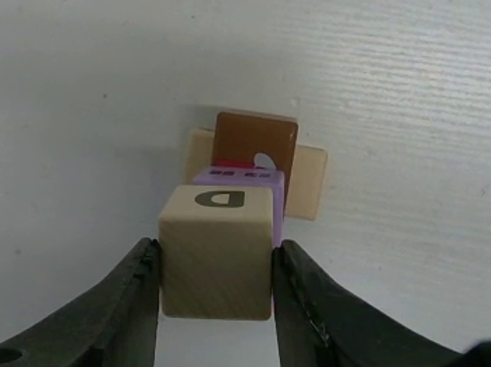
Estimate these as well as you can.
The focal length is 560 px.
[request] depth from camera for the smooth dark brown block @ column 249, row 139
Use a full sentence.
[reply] The smooth dark brown block @ column 249, row 139 lies at roughly 8.0 inches from the camera.
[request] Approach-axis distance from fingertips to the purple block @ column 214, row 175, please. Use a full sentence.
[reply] The along-axis distance from the fingertips to the purple block @ column 214, row 175 works out to 1.7 inches.
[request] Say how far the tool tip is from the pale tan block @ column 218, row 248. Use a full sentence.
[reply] From the end effector fingertips to the pale tan block @ column 218, row 248 it is 0.2 inches.
